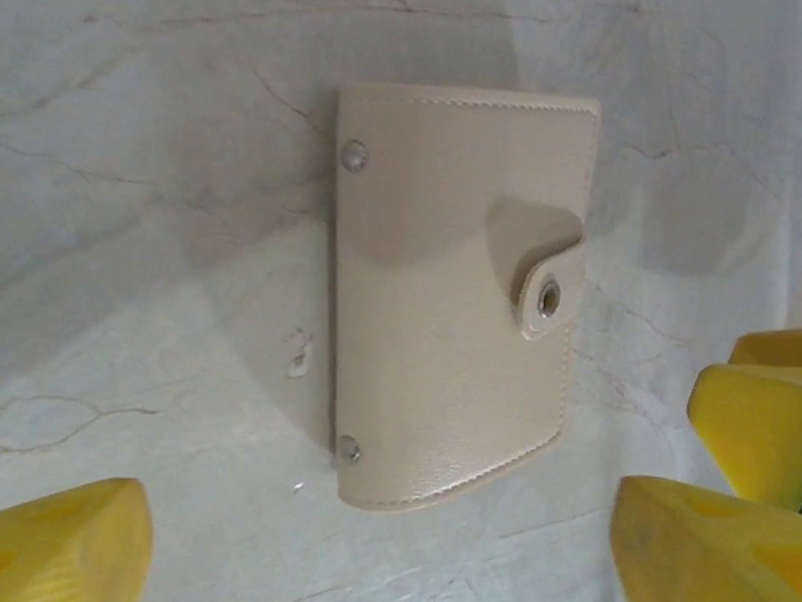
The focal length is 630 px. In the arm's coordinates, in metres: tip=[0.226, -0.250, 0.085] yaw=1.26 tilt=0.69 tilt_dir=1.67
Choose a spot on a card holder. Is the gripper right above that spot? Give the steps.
Card holder: pixel (464, 288)
Going straight down, the gripper lands at: (201, 382)
Error right in the image ≈ 0.056 m
Error up in the image ≈ 0.019 m
Image right, in the arm's axes = (cos(yaw), sin(yaw)) = (cos(1.26), sin(1.26)) = (0.306, 0.952)
Image up, in the arm's axes = (-sin(yaw), cos(yaw)) = (-0.952, 0.306)
Move = error right × image right + error up × image up = 0.056 × (0.306, 0.952) + 0.019 × (-0.952, 0.306) = (-0.001, 0.059) m
New position = tip + move = (0.226, -0.250) + (-0.001, 0.059) = (0.225, -0.191) m
Distance to move = √((-0.001)² + 0.059²) = 0.059 m
Lined up (within 0.02 m)? 0.059 ≥ 0.02, so no
